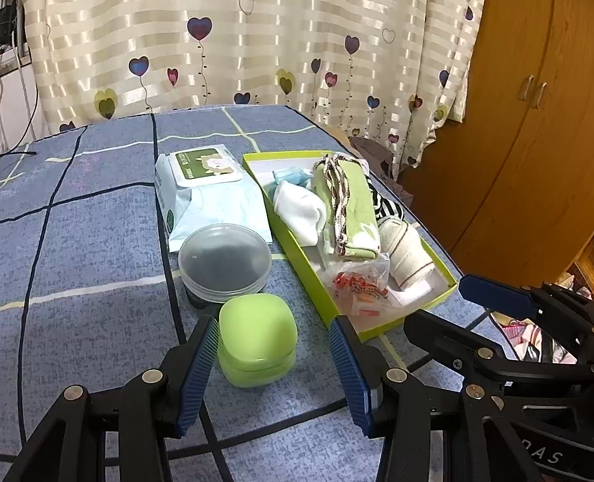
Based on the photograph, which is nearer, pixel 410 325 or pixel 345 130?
pixel 410 325

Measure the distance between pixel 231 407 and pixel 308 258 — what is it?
0.556ft

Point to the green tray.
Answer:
(440, 294)

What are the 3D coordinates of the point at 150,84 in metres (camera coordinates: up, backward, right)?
(0.365, -0.497, -0.323)

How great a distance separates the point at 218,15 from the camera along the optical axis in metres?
0.482

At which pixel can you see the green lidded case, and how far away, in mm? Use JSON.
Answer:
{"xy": [257, 339], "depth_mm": 158}

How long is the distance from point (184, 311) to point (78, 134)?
502 mm

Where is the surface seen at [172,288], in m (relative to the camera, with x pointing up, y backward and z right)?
(-0.043, -0.234, -0.114)

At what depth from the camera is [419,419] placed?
5.7 centimetres

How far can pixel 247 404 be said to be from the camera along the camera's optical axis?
0.584ft

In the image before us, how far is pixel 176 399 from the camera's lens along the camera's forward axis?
0.065 metres

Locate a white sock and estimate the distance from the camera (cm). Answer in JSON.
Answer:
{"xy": [300, 211], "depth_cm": 25.9}

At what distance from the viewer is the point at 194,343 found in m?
0.092

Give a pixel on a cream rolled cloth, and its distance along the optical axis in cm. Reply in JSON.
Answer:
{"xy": [407, 256], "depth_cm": 26.7}

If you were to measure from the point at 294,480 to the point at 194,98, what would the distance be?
0.788m

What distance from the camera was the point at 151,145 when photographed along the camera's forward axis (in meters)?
0.417

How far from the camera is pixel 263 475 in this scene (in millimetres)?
139

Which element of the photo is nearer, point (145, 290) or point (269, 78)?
point (145, 290)

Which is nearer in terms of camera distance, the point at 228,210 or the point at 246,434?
the point at 246,434

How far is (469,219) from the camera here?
0.921 m

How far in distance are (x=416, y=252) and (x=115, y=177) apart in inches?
15.87

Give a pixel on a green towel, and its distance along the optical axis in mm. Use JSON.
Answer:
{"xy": [352, 208], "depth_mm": 265}
